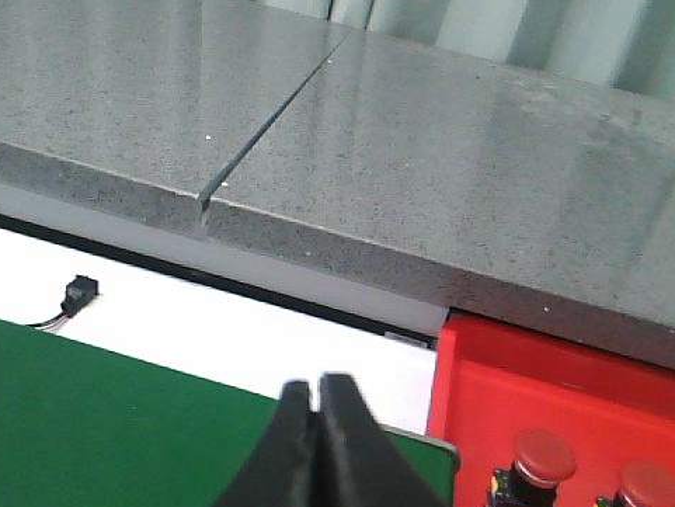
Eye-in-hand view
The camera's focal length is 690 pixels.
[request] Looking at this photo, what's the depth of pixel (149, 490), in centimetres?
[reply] 36 centimetres
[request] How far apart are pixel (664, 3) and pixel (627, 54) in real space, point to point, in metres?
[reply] 0.08 metres
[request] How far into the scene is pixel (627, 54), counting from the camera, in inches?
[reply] 43 inches
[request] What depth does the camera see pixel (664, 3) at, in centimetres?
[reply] 105 centimetres
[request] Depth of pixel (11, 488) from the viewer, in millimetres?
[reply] 348 millimetres
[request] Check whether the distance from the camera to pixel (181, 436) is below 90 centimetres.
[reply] Yes
